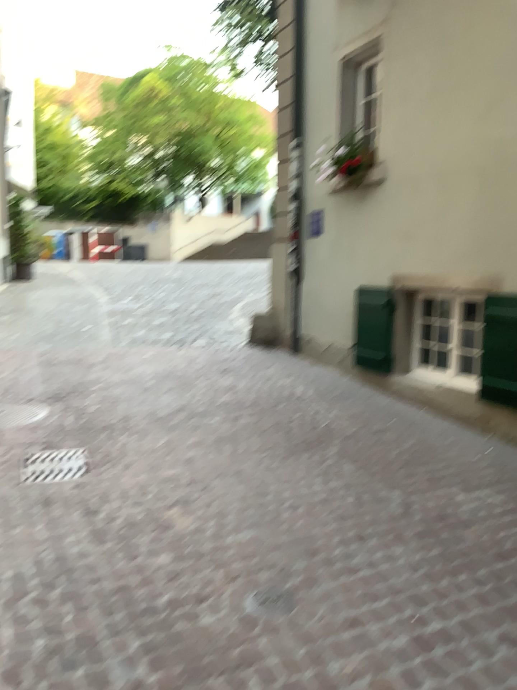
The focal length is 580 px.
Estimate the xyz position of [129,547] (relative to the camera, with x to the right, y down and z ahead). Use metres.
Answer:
(-0.63, 0.98, 2.79)

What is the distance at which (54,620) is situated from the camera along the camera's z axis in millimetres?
2240

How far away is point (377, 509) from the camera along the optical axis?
3.25 m

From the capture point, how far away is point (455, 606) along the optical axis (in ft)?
7.84

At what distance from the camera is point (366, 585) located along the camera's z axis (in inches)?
99.6

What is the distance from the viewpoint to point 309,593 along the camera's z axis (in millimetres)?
2467

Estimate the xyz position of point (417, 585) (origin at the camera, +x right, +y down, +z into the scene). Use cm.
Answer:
(69, 106, 253)

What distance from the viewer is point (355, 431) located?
14.9ft

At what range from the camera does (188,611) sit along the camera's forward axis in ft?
7.62

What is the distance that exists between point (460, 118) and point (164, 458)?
3431mm

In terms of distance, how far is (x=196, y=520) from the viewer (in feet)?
10.1

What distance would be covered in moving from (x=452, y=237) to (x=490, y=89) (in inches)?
43.9

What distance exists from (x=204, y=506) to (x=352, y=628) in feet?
3.97

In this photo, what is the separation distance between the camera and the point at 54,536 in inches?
113

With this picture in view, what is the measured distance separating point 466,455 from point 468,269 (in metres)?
1.52

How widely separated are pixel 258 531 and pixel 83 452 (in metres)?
1.60

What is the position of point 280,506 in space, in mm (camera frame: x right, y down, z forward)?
(115, 923, 3260)
